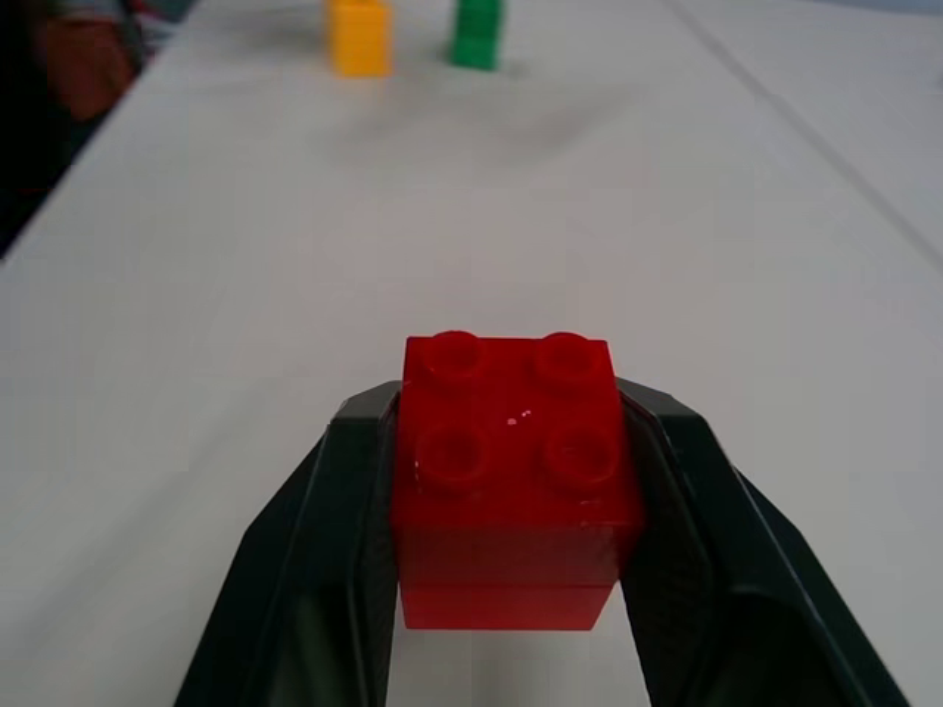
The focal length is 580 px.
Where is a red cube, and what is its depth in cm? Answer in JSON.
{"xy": [507, 470], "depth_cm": 7.5}
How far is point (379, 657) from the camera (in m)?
0.07
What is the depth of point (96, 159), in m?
0.24
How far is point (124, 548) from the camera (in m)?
0.13
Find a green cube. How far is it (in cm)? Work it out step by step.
Location: (475, 31)
Edge pixels: (453, 29), (499, 36)
Size in the image = sqrt((499 - 453)^2 + (36 - 29)^2) = 47 px
Actual size ≈ 2.8 cm
Distance from the camera = focal length * actual size / size in the image = 580 * 2.8 / 47 = 34.6 cm
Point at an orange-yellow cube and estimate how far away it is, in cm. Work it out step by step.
Location: (361, 34)
Edge pixels: (329, 39), (391, 39)
Size in the image = 391 - 329 = 62 px
Actual size ≈ 3.3 cm
Distance from the camera = focal length * actual size / size in the image = 580 * 3.3 / 62 = 30.9 cm
